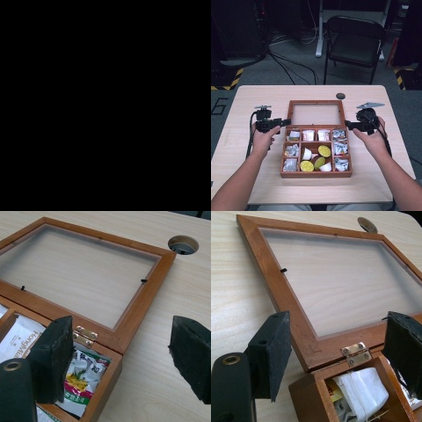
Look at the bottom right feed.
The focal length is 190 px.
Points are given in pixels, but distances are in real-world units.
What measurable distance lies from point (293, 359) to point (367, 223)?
333mm

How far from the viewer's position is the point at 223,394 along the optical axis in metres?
0.053

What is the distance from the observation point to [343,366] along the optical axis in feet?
0.445

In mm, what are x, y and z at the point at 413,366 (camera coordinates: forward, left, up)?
(76, -40, -20)

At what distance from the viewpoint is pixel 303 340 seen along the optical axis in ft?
0.458

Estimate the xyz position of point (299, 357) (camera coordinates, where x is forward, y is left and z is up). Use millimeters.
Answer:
(135, 12, -29)

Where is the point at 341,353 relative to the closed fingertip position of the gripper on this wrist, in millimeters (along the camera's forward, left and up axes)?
(30, -6, -21)

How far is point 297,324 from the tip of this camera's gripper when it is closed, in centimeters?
4.4

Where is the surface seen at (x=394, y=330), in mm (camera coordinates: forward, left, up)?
(91, -38, -7)

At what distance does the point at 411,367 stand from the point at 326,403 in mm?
61

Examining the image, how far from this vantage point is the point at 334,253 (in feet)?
0.889

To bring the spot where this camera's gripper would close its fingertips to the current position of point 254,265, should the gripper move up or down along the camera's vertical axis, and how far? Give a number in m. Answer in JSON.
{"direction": "up", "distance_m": 0.063}

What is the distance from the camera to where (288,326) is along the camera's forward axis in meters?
0.105

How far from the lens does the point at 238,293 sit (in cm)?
18.5

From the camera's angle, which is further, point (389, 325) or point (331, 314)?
point (331, 314)

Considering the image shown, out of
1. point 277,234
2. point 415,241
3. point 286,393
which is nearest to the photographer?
point 286,393

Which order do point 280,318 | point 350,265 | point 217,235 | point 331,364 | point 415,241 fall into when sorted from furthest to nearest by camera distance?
point 415,241
point 350,265
point 217,235
point 331,364
point 280,318

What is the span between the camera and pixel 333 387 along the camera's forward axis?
14.6 centimetres

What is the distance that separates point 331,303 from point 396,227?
1.125 feet

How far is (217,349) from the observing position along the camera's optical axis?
0.504 feet

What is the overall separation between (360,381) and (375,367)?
0.022 meters

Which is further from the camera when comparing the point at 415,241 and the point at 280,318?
the point at 415,241

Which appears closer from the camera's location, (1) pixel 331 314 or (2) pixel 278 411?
(2) pixel 278 411

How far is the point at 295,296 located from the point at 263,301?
43 millimetres

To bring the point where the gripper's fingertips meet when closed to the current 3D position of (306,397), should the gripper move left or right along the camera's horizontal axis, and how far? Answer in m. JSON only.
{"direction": "left", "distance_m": 0.020}

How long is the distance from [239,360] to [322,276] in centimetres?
18.5

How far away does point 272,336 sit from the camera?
77 mm
